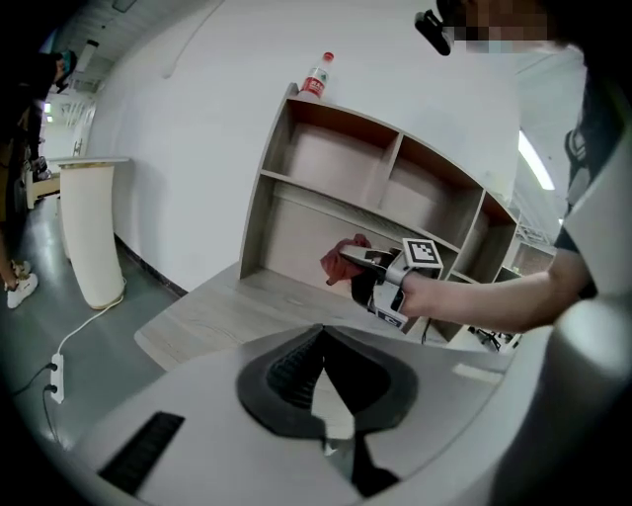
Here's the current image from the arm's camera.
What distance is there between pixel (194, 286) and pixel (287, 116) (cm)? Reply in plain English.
Roughly 86.7 cm in a straight line.

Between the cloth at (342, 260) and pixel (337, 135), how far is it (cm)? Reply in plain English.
Best guess: 41.1 cm.

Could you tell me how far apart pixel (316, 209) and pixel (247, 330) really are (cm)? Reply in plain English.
Estimated: 40.3 cm.

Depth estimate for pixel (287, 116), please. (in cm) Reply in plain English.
Approximately 33.2 cm.

